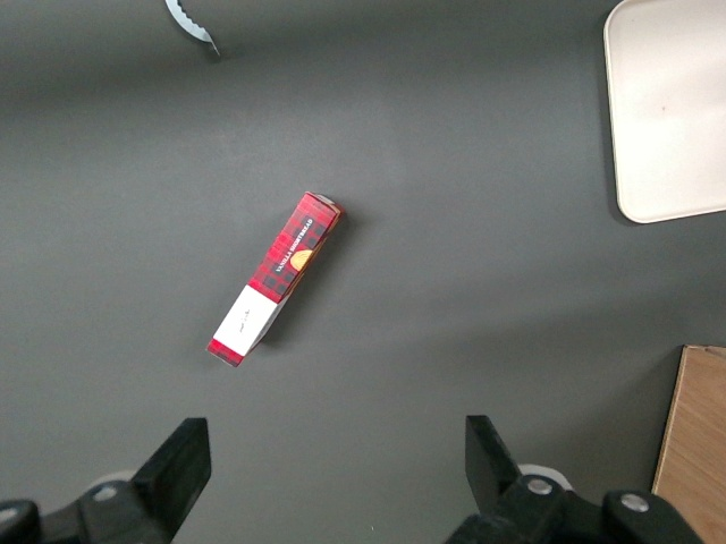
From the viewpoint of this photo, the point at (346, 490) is 60.9 cm away.
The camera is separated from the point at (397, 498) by 61.1 cm.
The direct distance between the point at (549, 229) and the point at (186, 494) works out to 52.0 cm.
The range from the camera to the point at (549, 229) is 54.5 cm.
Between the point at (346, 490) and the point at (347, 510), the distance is 3.2 cm.
